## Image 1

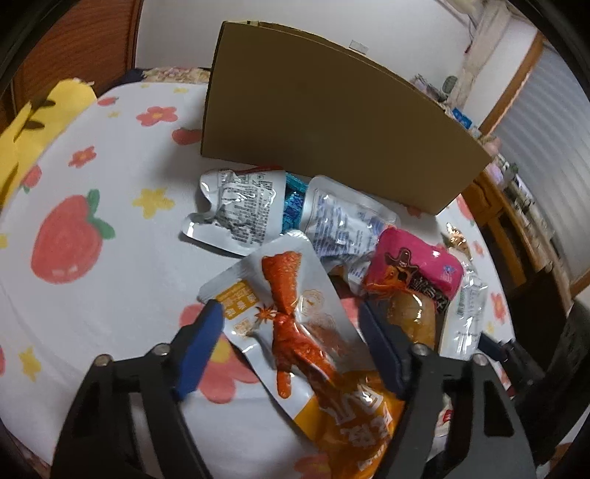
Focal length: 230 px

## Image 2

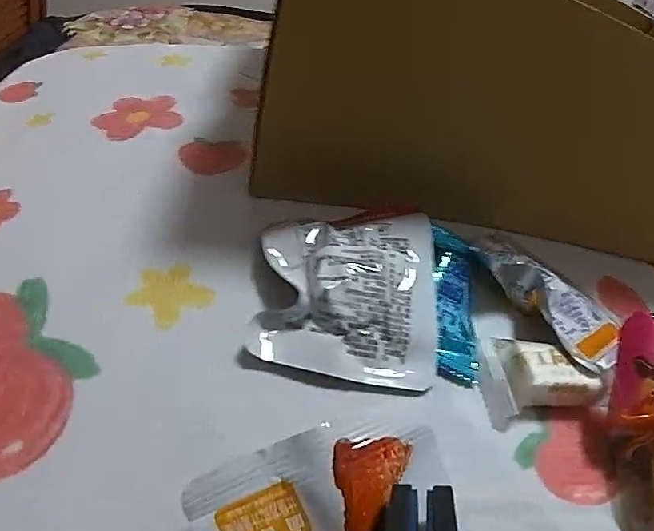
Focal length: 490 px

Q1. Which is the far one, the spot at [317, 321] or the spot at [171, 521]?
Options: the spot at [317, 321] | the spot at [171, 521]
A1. the spot at [317, 321]

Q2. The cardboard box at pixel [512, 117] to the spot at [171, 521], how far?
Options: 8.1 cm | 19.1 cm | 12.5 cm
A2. 19.1 cm

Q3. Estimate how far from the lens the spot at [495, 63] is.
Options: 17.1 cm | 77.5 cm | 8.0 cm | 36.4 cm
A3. 17.1 cm

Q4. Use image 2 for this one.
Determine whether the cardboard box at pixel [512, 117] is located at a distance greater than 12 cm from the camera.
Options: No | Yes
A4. Yes

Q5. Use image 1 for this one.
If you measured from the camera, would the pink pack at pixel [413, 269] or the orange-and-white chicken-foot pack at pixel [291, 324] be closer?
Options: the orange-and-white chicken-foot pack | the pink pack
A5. the orange-and-white chicken-foot pack

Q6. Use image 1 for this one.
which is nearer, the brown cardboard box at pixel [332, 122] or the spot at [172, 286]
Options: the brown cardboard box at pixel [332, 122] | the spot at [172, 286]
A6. the spot at [172, 286]

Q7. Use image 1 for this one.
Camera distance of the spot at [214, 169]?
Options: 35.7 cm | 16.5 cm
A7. 16.5 cm

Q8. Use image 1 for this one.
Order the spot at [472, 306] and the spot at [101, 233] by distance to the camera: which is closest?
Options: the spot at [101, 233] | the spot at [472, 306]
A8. the spot at [101, 233]

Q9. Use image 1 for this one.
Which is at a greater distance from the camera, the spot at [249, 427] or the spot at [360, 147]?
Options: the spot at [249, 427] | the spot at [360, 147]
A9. the spot at [360, 147]

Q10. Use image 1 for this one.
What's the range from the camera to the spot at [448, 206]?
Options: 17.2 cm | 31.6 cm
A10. 31.6 cm

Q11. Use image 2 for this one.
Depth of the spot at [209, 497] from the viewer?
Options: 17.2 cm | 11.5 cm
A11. 11.5 cm

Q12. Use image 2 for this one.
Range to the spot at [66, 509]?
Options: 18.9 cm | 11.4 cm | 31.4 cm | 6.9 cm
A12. 11.4 cm

